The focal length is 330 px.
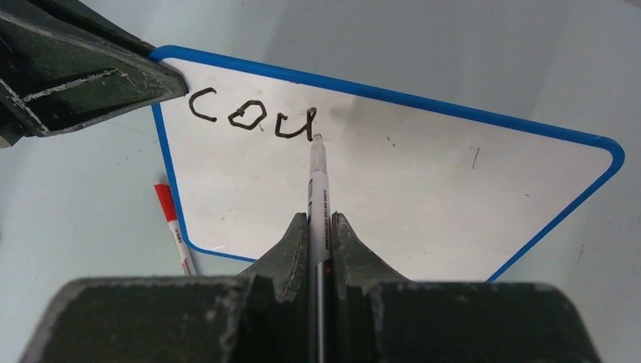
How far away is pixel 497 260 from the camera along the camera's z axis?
28.5cm

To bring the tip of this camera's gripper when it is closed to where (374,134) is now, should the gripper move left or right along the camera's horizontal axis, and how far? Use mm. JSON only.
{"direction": "right", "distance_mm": 34}

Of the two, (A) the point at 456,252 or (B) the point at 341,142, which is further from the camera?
(A) the point at 456,252

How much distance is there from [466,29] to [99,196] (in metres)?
0.456

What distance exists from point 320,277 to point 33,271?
1.260ft

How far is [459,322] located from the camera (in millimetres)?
32

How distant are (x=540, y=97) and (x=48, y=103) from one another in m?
0.462

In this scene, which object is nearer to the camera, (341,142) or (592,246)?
(341,142)

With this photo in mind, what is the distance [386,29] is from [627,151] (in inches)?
12.62

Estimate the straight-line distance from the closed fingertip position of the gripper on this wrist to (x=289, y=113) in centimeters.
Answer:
8.4

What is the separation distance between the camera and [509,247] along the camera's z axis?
27.3 cm

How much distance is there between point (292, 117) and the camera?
0.206 meters

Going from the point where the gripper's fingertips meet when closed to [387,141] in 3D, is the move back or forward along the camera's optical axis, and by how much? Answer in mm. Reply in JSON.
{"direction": "forward", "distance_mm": 62}

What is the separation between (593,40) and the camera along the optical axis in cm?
39.1

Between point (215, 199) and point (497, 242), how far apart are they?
0.776ft

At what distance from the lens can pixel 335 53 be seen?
0.374m

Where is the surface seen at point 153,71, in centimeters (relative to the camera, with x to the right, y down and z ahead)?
(-9.6, -6.3, 18.2)

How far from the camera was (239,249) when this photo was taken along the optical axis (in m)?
0.307

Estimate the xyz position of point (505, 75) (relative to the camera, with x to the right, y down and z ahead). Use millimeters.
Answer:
(216, -128, 382)

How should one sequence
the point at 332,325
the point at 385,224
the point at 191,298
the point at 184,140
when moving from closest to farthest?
1. the point at 191,298
2. the point at 332,325
3. the point at 184,140
4. the point at 385,224

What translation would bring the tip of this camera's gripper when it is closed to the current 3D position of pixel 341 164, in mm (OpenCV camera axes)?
(13, -30, 80)

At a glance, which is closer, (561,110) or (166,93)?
(166,93)

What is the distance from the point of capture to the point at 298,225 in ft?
0.403

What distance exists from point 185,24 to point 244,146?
0.769 ft

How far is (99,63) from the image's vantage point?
173 millimetres

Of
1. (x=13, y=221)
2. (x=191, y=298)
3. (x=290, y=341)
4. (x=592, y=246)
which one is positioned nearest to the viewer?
(x=191, y=298)

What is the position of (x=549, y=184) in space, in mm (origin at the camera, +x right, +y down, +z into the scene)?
(157, 1, 224)
